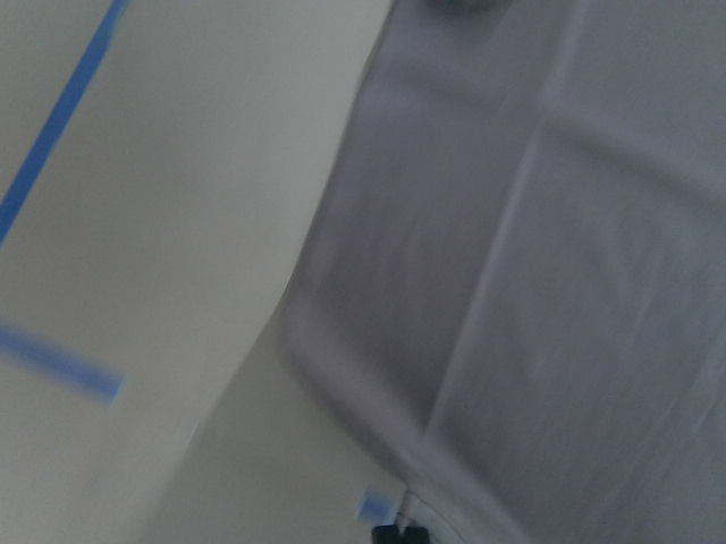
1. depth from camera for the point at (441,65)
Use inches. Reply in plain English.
Approximately 12.4 inches.
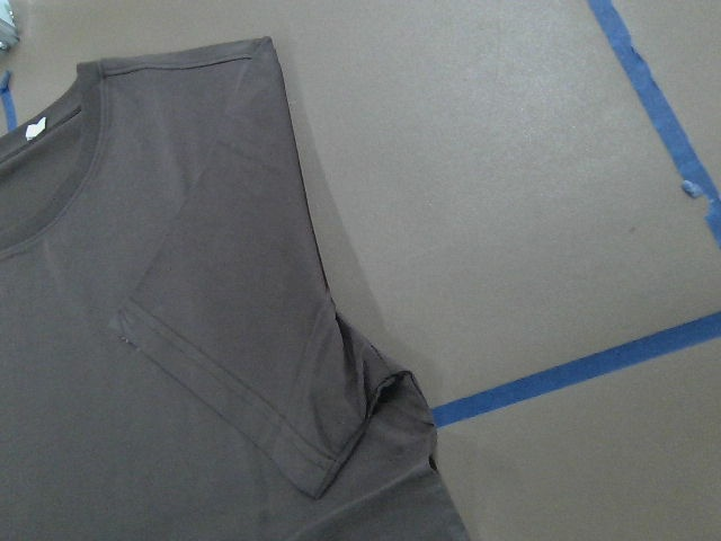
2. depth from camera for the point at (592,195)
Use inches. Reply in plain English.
Approximately 9.9 inches.
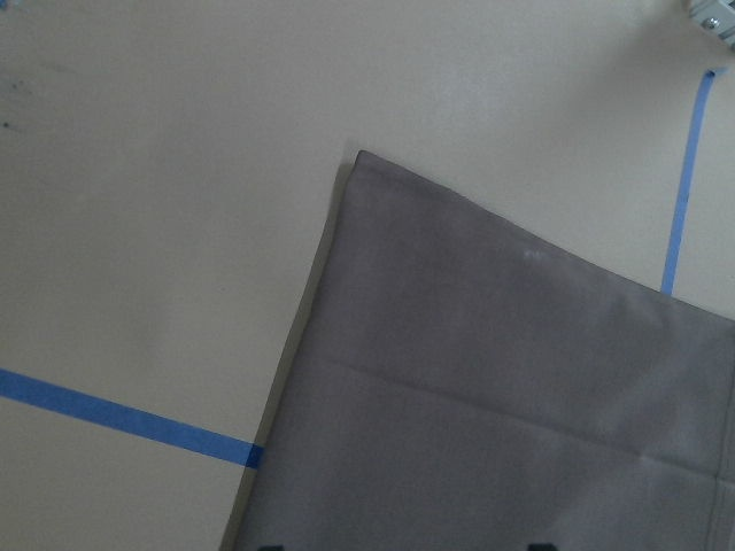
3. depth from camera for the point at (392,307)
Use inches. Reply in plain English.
Approximately 10.8 inches.
